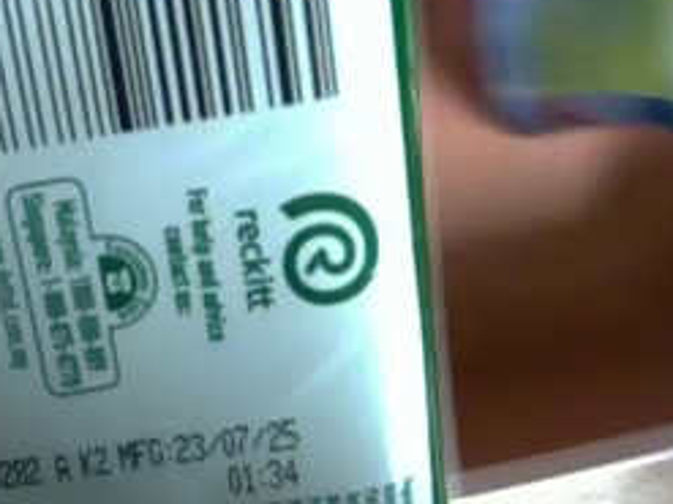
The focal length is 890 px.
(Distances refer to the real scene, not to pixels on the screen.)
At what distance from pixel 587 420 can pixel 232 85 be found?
0.770ft

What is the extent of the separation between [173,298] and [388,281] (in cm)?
1.5

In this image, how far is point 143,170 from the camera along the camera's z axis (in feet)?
0.188

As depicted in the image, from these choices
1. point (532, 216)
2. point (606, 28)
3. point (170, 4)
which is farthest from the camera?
point (532, 216)

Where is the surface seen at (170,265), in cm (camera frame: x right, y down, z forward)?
(-1.1, 0.1, 5.9)

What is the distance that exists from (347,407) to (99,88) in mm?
29

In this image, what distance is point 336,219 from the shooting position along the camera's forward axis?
6.2 cm

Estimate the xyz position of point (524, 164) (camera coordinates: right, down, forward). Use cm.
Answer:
(6.2, -3.0, 32.2)

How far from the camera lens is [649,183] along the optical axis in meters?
0.340

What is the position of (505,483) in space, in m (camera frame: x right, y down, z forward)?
(0.042, 0.059, 0.235)

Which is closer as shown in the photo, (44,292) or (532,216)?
(44,292)

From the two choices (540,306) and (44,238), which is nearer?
(44,238)

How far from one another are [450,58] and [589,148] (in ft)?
0.201

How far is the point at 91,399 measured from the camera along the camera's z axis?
60 millimetres

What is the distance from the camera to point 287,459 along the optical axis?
6.5 centimetres

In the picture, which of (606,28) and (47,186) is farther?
(606,28)

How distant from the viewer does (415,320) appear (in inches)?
2.57

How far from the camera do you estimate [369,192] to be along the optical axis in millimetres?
62

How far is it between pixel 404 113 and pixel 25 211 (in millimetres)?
26

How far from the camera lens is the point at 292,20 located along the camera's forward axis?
0.188 ft

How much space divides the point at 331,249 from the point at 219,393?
0.013m

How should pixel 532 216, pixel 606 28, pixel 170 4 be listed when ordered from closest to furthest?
1. pixel 170 4
2. pixel 606 28
3. pixel 532 216

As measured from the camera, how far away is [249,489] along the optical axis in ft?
0.214
